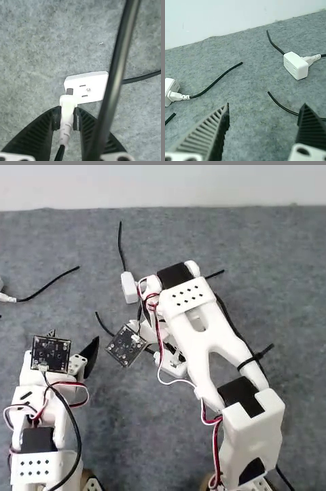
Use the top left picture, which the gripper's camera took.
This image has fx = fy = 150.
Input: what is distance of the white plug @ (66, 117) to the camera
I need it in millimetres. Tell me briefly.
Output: Relative to the camera, the white plug @ (66, 117) sits at a depth of 128 mm.
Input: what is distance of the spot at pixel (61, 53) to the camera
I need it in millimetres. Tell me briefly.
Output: Relative to the camera, the spot at pixel (61, 53) sits at a depth of 170 mm.
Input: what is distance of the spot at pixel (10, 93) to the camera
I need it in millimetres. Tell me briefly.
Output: Relative to the camera, the spot at pixel (10, 93) sits at a depth of 196 mm.
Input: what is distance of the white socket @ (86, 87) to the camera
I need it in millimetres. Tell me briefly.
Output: Relative to the camera, the white socket @ (86, 87) sits at a depth of 163 mm.
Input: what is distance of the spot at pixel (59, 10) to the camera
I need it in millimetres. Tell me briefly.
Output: Relative to the camera, the spot at pixel (59, 10) sits at a depth of 153 mm.
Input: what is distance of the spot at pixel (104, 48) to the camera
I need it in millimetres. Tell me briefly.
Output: Relative to the camera, the spot at pixel (104, 48) sits at a depth of 164 mm.
